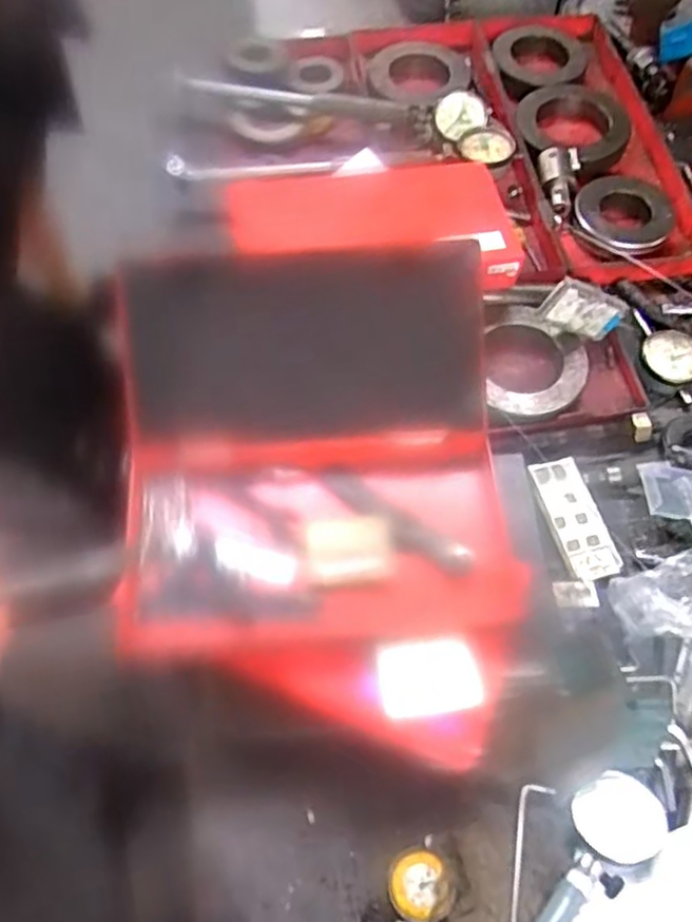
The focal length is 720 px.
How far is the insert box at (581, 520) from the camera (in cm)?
56.2
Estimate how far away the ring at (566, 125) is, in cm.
76.2
